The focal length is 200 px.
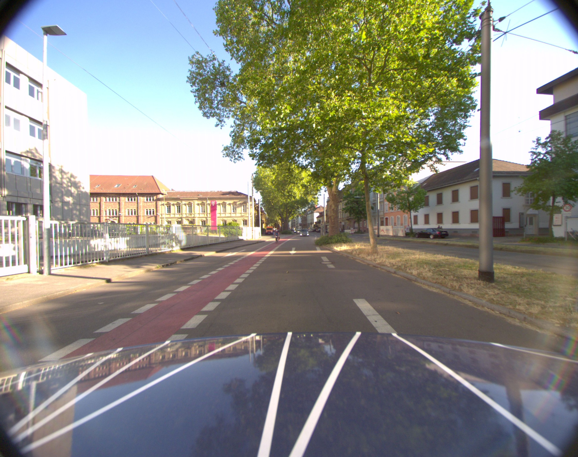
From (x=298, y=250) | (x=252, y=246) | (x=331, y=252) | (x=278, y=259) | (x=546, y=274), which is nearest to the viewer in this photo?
(x=546, y=274)

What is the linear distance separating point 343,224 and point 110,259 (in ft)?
246

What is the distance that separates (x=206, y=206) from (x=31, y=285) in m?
50.6

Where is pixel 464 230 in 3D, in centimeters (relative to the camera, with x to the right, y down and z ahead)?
(2515, -10, 2936)

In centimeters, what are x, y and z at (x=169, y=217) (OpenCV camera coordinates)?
(-3193, -339, 5362)

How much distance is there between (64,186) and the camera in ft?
87.8

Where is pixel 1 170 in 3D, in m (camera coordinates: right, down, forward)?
(-29.23, -6.04, 20.52)

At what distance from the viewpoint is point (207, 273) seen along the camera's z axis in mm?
8326

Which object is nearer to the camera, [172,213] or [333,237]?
[333,237]

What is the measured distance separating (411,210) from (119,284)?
40387 millimetres

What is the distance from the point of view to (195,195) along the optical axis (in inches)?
2175

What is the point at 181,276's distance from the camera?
7.93 meters

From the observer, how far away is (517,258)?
1047 centimetres

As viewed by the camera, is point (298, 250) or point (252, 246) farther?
point (252, 246)

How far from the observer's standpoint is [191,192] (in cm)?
5802

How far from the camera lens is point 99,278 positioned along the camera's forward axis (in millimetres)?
7380

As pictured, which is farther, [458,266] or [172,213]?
[172,213]

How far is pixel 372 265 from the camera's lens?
26.8 ft

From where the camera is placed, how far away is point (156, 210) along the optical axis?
53431 mm

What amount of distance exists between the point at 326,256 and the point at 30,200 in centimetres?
3373

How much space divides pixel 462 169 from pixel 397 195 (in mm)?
10116

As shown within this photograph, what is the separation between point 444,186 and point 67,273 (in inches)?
1662

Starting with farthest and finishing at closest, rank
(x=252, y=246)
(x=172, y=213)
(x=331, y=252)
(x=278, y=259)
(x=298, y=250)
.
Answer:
(x=172, y=213)
(x=252, y=246)
(x=298, y=250)
(x=331, y=252)
(x=278, y=259)
